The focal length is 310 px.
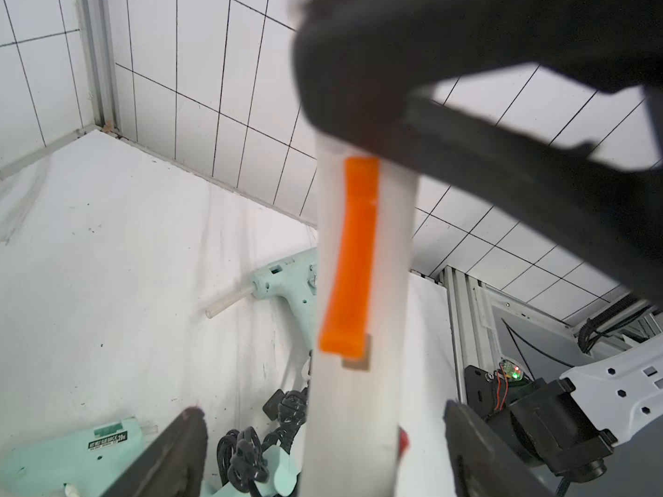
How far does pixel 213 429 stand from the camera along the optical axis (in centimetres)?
31.9

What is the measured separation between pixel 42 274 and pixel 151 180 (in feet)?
0.656

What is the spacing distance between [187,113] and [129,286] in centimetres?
31.0

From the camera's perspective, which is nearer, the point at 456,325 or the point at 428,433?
the point at 428,433

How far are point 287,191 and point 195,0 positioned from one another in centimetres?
30.2

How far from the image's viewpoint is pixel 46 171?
42.5 centimetres

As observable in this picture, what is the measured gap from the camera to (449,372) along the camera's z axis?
0.481 m

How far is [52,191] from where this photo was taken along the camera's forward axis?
1.344ft

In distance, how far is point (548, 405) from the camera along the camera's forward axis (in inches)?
13.30

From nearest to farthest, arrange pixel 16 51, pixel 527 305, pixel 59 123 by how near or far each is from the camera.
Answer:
pixel 16 51, pixel 59 123, pixel 527 305

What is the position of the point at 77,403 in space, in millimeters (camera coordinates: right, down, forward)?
(-240, 137, 286)

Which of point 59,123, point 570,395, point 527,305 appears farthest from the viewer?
point 527,305

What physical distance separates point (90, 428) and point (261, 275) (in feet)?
0.765

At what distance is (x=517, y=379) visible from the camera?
1.549 feet

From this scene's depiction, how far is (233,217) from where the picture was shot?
0.510 meters

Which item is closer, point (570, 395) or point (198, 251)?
point (570, 395)

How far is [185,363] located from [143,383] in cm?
4.2

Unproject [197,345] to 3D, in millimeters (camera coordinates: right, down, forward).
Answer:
(-158, 106, 362)

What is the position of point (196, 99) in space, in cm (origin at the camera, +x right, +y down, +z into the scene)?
(-22.9, -23.7, 51.4)

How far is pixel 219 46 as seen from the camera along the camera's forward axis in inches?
18.12

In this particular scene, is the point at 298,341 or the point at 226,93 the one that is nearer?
the point at 298,341

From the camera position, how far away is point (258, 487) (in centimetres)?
26.7

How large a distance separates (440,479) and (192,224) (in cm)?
45.1
